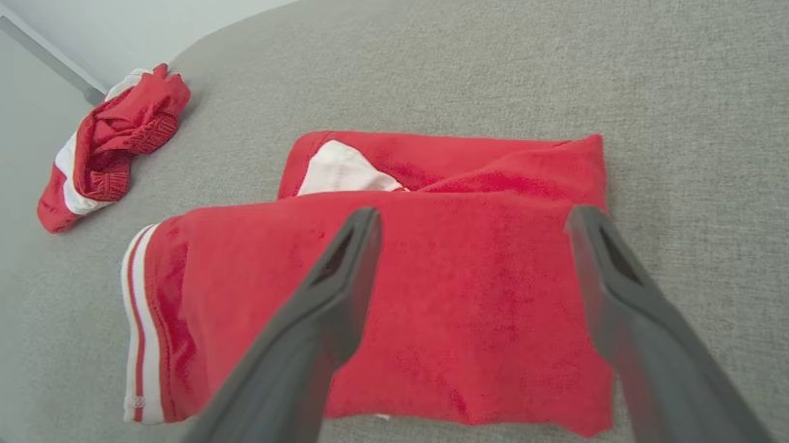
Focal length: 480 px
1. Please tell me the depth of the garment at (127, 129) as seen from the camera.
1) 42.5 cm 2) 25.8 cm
1) 42.5 cm
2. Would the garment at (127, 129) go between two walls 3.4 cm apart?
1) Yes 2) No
2) No
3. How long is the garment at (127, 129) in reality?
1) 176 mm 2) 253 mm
1) 176 mm
